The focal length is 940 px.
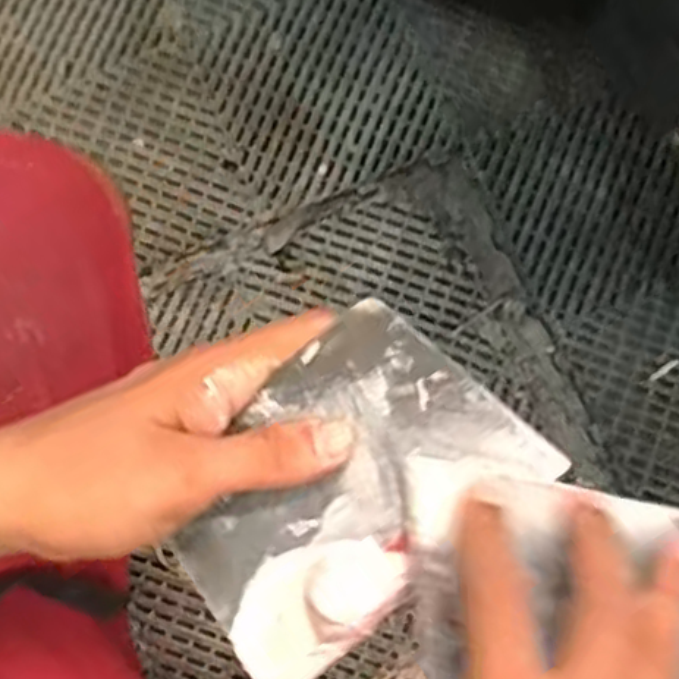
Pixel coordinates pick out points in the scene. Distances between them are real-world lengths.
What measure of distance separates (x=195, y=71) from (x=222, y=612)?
0.70 m

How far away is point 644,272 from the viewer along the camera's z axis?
897mm

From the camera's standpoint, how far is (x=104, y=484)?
31.1 centimetres

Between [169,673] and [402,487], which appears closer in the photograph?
[402,487]

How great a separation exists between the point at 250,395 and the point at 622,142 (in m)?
0.70

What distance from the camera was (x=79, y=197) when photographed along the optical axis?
50.3cm

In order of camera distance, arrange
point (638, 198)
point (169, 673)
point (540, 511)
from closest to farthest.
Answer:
point (540, 511), point (169, 673), point (638, 198)

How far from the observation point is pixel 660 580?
336 millimetres

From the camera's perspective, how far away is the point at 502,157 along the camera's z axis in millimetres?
932

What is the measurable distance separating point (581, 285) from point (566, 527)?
58.6cm

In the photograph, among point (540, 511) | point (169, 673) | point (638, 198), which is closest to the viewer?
point (540, 511)

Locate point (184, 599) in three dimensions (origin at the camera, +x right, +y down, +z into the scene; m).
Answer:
(-0.136, 0.226, 0.791)

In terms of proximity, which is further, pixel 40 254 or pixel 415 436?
pixel 40 254

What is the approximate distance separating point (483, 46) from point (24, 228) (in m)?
0.60

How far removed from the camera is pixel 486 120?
0.94m

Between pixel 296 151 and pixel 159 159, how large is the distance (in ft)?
0.43

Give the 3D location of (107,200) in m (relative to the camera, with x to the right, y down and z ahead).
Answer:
(-0.123, -0.072, 0.516)

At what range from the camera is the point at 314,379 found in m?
0.35

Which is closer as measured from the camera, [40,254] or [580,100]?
[40,254]

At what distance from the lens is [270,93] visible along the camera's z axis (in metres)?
0.94

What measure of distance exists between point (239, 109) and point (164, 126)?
0.239 ft

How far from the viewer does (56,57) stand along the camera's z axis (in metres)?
0.96

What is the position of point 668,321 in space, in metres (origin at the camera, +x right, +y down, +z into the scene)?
(0.304, -0.014, 0.876)
